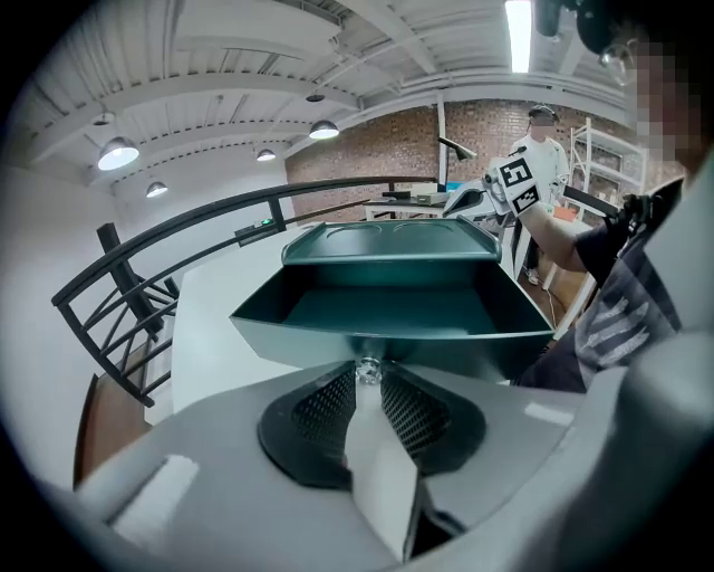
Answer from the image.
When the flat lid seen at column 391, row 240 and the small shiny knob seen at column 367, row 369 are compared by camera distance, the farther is the flat lid.
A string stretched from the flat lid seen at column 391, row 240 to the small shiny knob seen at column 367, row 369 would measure 141 millimeters.
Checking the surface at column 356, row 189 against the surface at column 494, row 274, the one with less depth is the surface at column 494, row 274.
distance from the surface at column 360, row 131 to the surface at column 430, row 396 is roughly 3661 millimeters
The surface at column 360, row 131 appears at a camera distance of 2414 millimeters.
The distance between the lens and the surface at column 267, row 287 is 168 millimeters.
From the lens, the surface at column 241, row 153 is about 2960 millimeters away.
